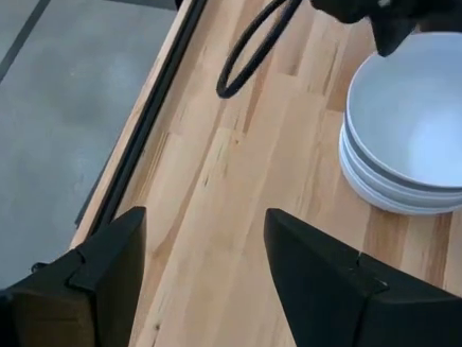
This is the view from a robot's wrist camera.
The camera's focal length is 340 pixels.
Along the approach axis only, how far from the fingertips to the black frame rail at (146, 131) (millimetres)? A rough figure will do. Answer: 418 millimeters
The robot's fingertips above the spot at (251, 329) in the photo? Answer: Yes
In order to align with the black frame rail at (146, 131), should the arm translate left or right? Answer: Left
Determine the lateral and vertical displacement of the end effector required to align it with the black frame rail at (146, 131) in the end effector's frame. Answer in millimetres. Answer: 63 millimeters left, 75 millimeters down
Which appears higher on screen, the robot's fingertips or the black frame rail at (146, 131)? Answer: The black frame rail at (146, 131)
